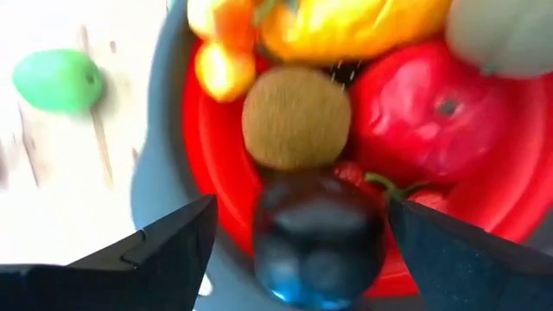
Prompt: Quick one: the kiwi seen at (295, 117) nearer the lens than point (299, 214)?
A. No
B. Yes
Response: A.

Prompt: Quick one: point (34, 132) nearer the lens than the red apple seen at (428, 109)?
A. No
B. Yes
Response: A.

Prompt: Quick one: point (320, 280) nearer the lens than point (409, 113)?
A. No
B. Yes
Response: B.

